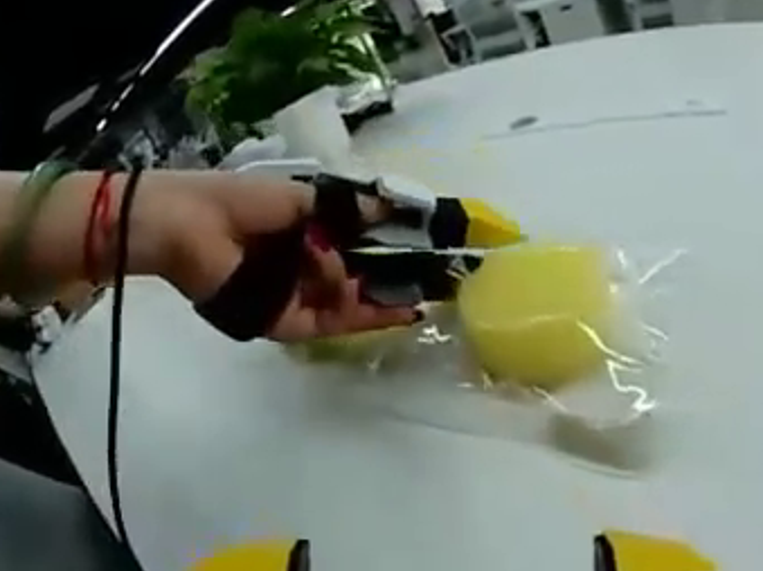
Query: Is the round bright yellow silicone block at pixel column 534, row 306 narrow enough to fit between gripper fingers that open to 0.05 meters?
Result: no
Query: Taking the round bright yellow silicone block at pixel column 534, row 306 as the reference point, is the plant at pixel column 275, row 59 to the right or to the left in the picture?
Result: left
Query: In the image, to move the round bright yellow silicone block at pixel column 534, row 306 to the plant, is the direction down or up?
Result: up
